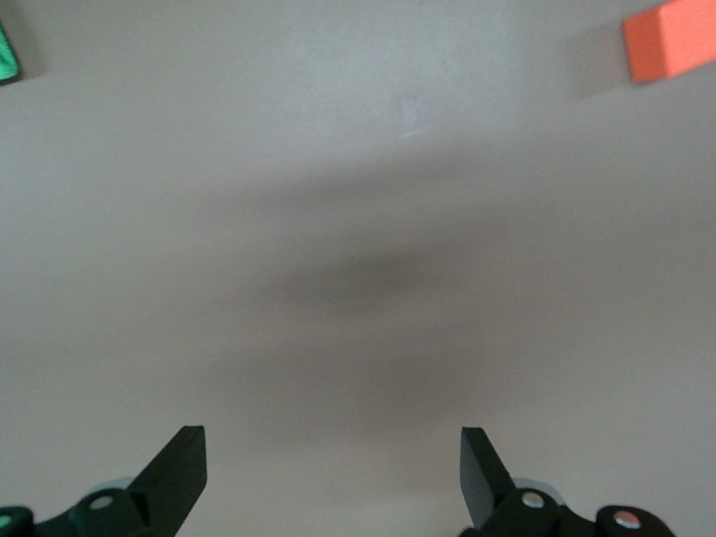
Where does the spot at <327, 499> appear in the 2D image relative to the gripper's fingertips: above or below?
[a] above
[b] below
b
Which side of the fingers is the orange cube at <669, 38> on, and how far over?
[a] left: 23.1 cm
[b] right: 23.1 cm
b
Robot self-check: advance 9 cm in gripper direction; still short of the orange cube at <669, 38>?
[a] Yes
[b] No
a
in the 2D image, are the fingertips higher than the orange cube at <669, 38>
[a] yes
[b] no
b
